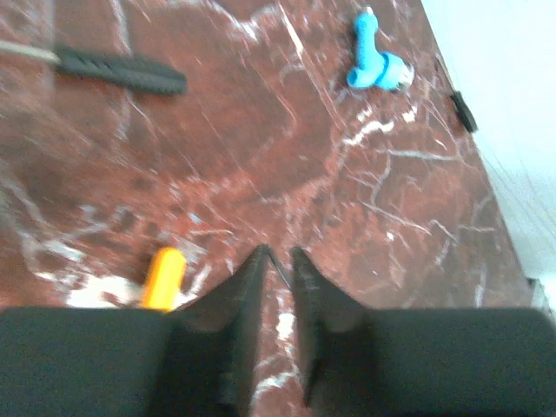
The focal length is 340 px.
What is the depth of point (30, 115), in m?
0.18
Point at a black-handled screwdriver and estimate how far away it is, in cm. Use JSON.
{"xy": [464, 113], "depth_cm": 55.3}
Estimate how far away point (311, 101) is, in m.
0.33
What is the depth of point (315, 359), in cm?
7.5
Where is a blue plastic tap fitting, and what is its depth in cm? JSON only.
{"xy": [385, 69], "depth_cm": 37.8}
